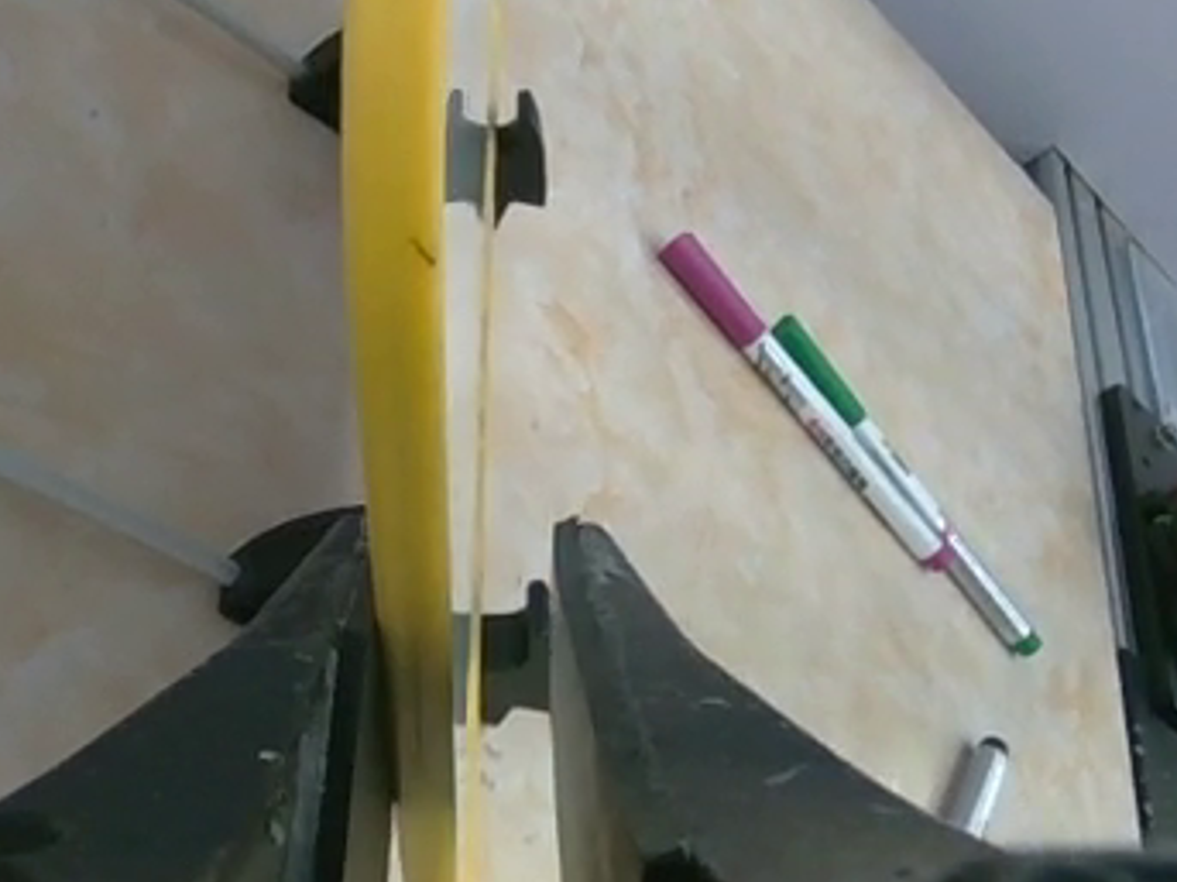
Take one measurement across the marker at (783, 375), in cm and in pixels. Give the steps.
Physical span ≈ 14.0 cm
Edge pixels: (671, 241), (941, 565)
Span in the image = √((941 - 671)² + (565 - 241)²) = 422 px
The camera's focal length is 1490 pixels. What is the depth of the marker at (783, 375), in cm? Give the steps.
Depth = focal length · physical span / span in the image = 1490 · 14.0 / 422 = 49.4 cm
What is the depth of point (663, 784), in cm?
8.7
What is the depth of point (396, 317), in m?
0.093
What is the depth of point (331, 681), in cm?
10.6
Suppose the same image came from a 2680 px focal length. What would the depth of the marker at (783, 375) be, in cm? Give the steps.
Depth = focal length · physical span / span in the image = 2680 · 14.0 / 422 = 88.9 cm
